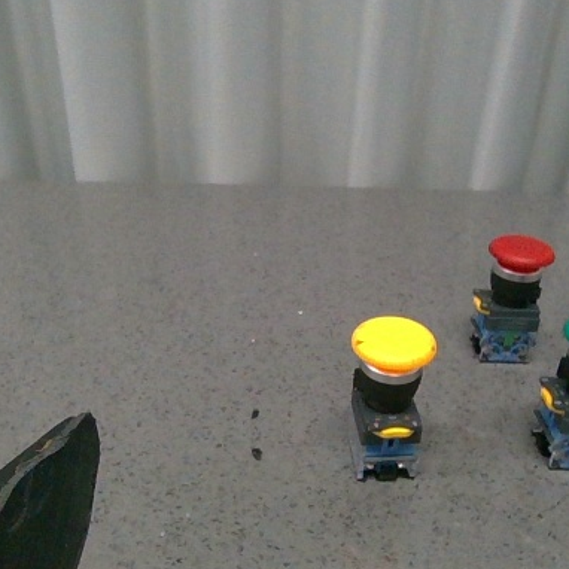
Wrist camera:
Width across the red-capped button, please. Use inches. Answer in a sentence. I'd estimate 1.4 inches.
